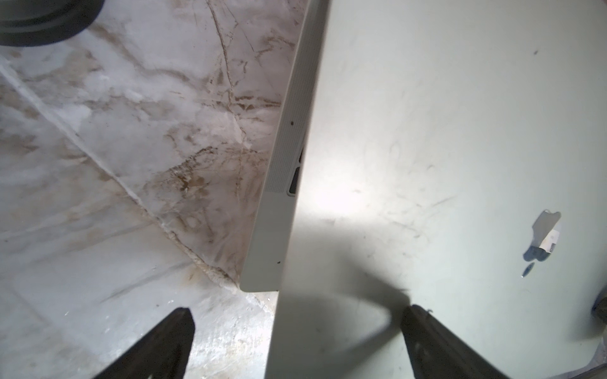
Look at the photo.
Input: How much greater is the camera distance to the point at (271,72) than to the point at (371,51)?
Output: 5.5 inches.
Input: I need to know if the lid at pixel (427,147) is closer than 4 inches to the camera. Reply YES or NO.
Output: YES.
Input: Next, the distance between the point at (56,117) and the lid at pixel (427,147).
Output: 8.7 inches.
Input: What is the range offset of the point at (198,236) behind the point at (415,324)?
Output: 3.2 inches.
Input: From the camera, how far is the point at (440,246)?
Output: 3.8 inches.
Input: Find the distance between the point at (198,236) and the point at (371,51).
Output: 6.3 inches.
